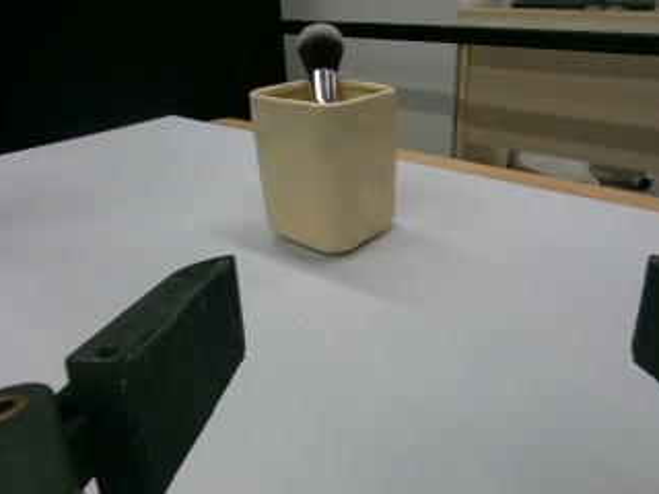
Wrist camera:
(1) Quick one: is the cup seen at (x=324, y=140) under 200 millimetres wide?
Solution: Yes
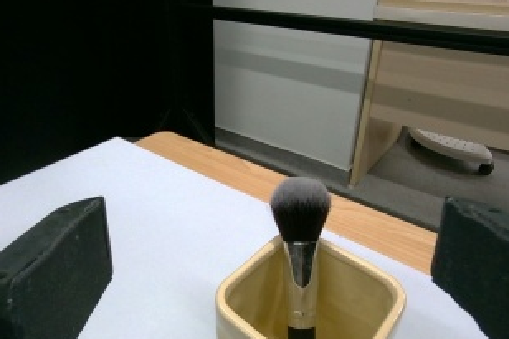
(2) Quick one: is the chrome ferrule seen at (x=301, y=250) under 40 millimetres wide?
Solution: Yes
